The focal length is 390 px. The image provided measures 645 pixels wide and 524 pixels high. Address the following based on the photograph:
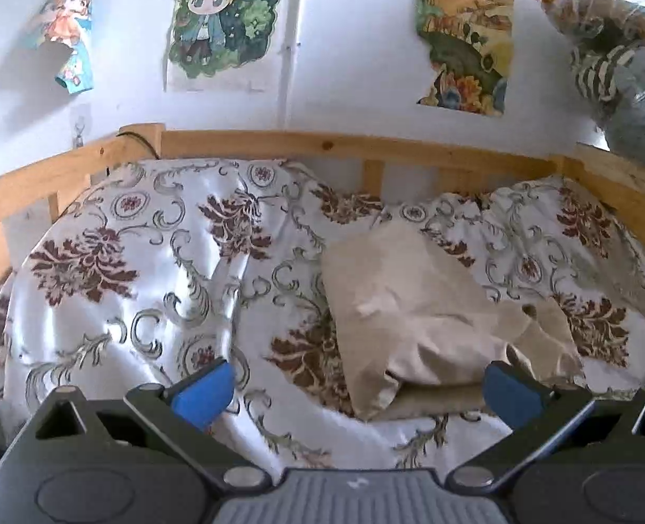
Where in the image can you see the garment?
(424, 314)

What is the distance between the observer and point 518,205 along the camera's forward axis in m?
0.750

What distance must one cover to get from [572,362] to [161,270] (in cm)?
50.7

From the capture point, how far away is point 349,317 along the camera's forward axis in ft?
1.308

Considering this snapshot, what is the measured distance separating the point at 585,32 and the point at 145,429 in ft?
3.133

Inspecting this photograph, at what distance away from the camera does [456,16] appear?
776 millimetres

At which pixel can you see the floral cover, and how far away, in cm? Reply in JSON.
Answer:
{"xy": [145, 273], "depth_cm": 46.5}

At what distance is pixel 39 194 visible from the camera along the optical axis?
0.463 m

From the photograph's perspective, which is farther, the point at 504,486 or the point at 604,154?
the point at 604,154

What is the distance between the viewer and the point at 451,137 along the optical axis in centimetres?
89.9

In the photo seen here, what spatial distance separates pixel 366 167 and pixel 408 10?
1.336ft

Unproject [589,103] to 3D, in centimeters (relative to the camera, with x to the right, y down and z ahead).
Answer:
(62.1, -38.2, 70.6)

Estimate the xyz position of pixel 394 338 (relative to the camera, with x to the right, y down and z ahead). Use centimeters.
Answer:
(6.5, 7.0, 34.8)

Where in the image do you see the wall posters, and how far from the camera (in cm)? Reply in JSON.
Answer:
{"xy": [222, 15], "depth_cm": 76.2}

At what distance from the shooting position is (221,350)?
0.400m

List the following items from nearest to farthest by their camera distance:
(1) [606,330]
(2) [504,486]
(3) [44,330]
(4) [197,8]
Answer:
1. (2) [504,486]
2. (3) [44,330]
3. (1) [606,330]
4. (4) [197,8]

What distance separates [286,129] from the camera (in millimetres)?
879

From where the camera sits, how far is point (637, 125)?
54.7 centimetres

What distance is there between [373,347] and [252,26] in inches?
31.03

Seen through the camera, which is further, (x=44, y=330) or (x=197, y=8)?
(x=197, y=8)
